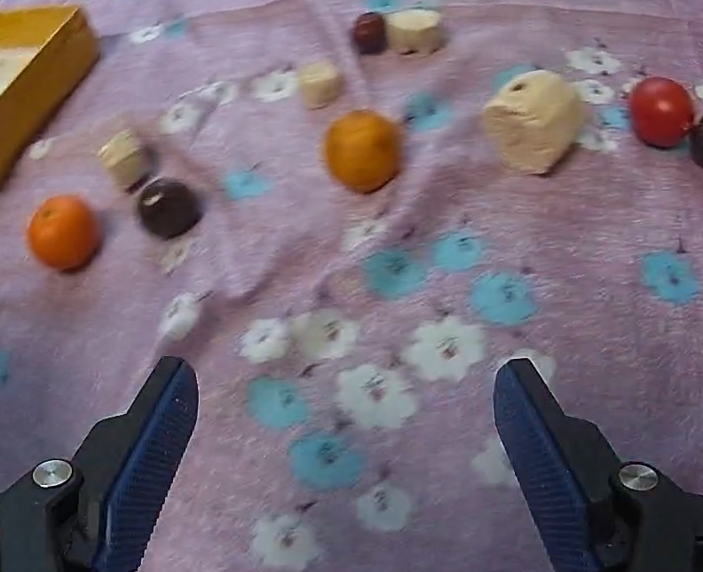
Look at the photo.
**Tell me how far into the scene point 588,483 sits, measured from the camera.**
roughly 75 millimeters

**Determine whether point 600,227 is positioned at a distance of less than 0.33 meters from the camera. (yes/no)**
yes

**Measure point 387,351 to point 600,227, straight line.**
roughly 92 millimeters

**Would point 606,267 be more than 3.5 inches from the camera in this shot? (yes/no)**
yes

